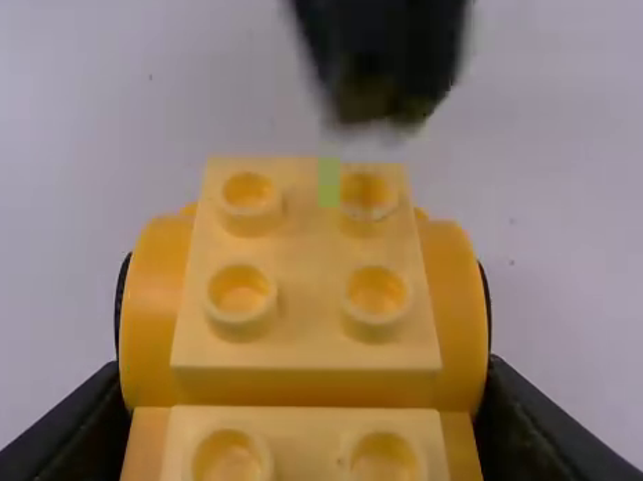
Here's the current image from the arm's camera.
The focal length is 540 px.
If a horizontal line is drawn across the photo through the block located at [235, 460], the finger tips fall above it.
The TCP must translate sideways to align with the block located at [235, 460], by 0.7 centimetres to the left.
